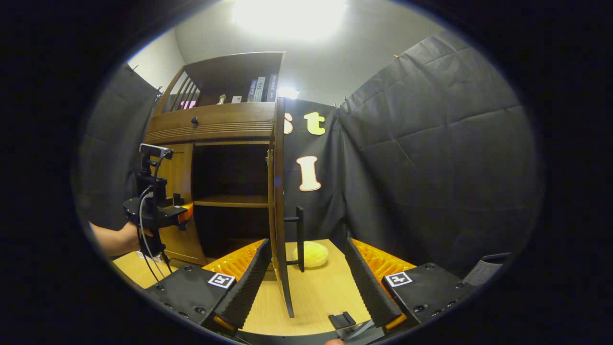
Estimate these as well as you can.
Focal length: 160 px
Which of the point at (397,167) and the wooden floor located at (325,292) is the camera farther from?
point at (397,167)
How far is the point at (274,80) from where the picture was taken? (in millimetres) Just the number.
584
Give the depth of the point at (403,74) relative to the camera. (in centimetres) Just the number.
55
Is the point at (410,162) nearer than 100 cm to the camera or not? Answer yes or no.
Yes.
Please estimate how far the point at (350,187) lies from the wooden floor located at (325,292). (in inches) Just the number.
31
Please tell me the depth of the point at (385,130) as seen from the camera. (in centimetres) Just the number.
75
